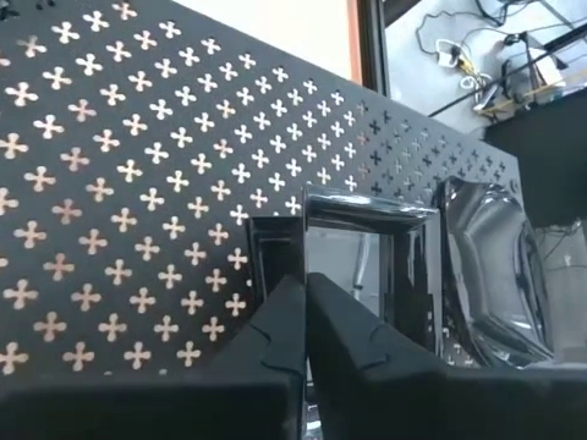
Query: How much is the distance from pixel (325, 297) to the plate at (351, 275)?
1) 2.3 inches
2) 3.3 inches
Result: 1) 2.3 inches
Query: Tell me the distance between the camera and the plate at (351, 275).
1) 3.3 inches
2) 5.7 inches
3) 1.9 inches
Result: 2) 5.7 inches
Query: Is pixel (196, 236) farther from the camera than pixel (444, 170)?
1) Yes
2) No
Result: 2) No
Query: How far back from the lens is pixel (144, 39)?
1) 5.2 inches
2) 3.6 inches
3) 2.5 inches
4) 7.4 inches
Result: 1) 5.2 inches
Query: Which would the camera see as farther away: pixel (325, 297) or pixel (579, 166)?
1) pixel (325, 297)
2) pixel (579, 166)
Result: 2) pixel (579, 166)
Query: How far does pixel (137, 240) lie from the point of view of this shot?
1) 0.8 inches
2) 1.4 inches
3) 4.6 inches
4) 2.5 inches
Result: 3) 4.6 inches
Query: Find the depth of pixel (217, 45).
1) 5.8 inches
2) 8.8 inches
Result: 1) 5.8 inches
